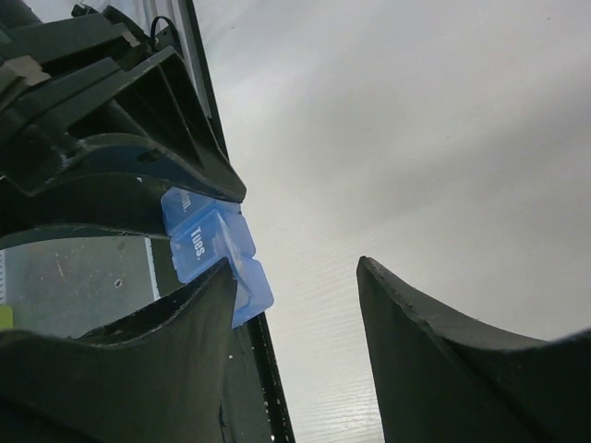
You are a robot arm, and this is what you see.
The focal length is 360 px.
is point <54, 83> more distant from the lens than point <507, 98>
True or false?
False.
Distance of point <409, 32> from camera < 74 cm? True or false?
True.
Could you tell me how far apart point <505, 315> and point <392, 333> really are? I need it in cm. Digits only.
24.1
